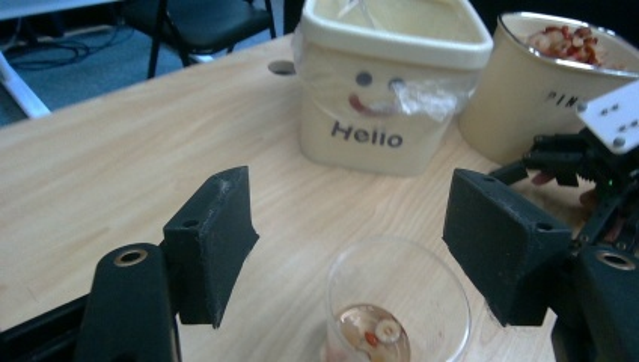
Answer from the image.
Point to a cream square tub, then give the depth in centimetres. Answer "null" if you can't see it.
(388, 83), 27.1 cm
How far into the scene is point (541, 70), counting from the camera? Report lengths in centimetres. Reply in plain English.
Estimated at 30.6 cm.
